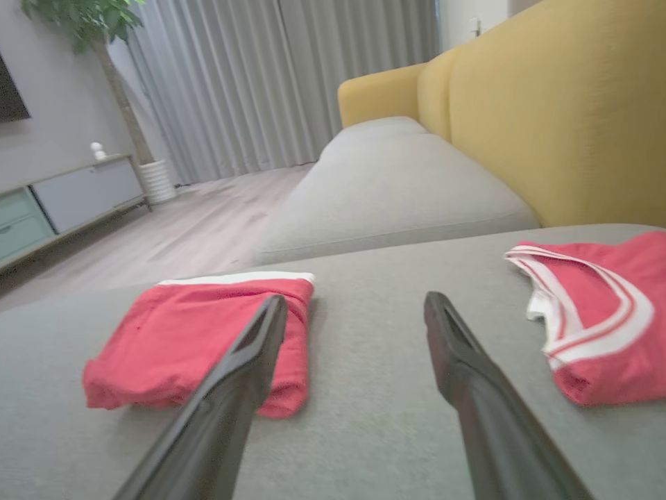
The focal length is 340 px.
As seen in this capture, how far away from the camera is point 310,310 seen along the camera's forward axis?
0.326 metres

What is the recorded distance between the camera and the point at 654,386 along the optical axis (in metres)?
0.169

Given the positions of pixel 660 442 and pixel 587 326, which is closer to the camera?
pixel 660 442

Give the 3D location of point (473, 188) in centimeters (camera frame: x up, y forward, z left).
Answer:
(12.2, 67.3, -27.9)

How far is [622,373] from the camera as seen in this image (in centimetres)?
17.3

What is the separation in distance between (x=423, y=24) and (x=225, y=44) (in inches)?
74.04

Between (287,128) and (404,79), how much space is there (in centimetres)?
152.1

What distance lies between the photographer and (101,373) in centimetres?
23.9

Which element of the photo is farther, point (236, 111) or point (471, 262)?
point (236, 111)

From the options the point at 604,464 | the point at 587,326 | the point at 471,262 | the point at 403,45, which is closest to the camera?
the point at 604,464

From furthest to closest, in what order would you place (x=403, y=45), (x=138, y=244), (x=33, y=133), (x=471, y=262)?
(x=403, y=45), (x=33, y=133), (x=138, y=244), (x=471, y=262)

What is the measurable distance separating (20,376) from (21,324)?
17.9 cm

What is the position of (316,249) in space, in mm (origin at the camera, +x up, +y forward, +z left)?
(0, 629, 29)

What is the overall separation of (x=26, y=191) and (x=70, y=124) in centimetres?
104.1

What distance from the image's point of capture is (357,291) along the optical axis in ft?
1.123

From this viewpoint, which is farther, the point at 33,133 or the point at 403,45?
the point at 403,45

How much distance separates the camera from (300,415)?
216 millimetres

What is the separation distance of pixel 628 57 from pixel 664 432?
0.493m

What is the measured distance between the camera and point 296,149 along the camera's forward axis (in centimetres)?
378.8

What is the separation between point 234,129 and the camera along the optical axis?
379.5 centimetres

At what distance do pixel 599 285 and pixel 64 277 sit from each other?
2.355m

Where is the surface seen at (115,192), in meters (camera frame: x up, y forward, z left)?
(0.429, 2.682, 1.642)

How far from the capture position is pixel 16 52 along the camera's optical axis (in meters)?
2.439
